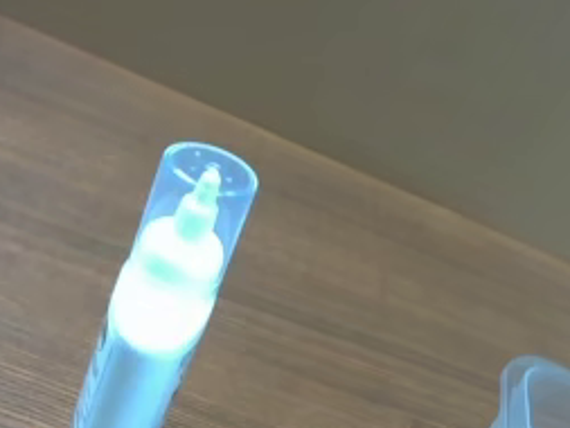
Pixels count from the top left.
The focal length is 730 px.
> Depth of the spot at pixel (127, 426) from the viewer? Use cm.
23.9cm
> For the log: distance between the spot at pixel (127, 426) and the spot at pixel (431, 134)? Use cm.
40.9cm
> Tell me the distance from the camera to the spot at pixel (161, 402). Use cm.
23.8cm
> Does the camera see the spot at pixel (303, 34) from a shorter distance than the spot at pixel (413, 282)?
Nope
